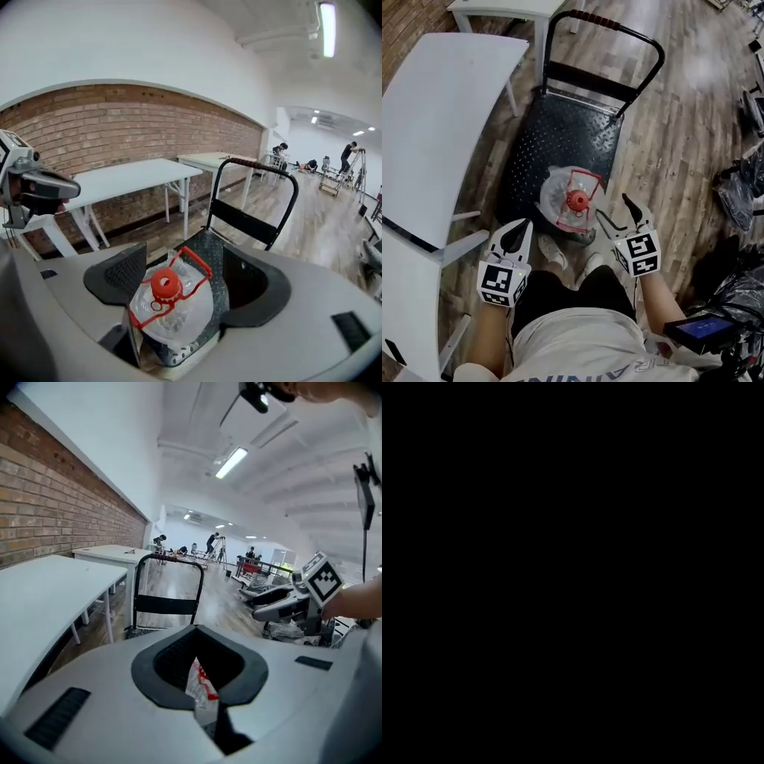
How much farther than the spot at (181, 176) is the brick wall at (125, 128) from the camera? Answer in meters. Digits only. 0.16
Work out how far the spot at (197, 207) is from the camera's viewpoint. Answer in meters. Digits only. 1.61
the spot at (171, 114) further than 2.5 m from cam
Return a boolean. false
